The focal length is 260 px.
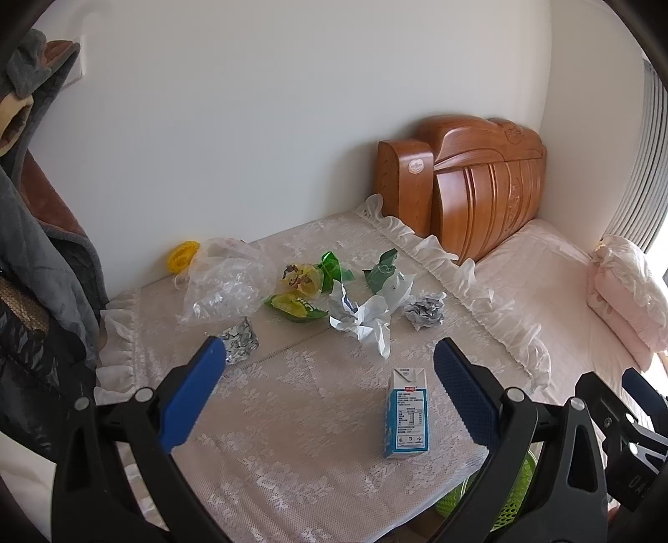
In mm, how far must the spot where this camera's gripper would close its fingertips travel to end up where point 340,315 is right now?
248

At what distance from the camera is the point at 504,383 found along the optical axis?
31.1 centimetres

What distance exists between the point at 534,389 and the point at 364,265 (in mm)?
411

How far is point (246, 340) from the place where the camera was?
1.241 ft

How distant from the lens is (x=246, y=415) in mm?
294

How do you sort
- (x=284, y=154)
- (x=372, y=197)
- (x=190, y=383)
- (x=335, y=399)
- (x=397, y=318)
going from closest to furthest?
(x=190, y=383), (x=335, y=399), (x=397, y=318), (x=284, y=154), (x=372, y=197)

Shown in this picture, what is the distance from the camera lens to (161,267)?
0.484 metres

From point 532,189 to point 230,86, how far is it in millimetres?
1462

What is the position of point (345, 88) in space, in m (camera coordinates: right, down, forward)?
(0.035, -0.405, 0.463)

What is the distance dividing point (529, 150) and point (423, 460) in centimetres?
140.3

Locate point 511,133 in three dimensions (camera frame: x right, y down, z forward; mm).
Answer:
(758, -579, 755)

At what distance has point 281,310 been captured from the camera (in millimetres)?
401

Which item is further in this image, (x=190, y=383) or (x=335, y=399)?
(x=335, y=399)

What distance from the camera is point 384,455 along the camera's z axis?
0.250 meters

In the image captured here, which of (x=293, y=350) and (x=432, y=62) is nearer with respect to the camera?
(x=293, y=350)

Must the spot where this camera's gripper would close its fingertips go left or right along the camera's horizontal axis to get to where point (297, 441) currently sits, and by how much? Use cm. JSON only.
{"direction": "left", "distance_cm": 4.1}

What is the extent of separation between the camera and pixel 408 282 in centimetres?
41.5

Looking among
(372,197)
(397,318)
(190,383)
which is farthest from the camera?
(372,197)

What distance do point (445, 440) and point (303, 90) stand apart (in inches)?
25.48

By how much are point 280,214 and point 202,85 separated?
342 millimetres

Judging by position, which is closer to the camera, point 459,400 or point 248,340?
point 459,400

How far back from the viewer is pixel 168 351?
1.164 ft

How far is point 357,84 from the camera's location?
1.537 feet

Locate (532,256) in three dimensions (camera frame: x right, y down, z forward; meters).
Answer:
(1.034, -0.079, 1.012)

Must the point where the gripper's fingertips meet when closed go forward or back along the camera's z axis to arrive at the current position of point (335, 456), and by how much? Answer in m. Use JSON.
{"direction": "forward", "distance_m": 0.127}

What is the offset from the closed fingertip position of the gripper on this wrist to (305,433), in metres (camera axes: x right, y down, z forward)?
(-0.030, 0.170, 0.150)

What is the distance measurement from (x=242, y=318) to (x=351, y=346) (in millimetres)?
187
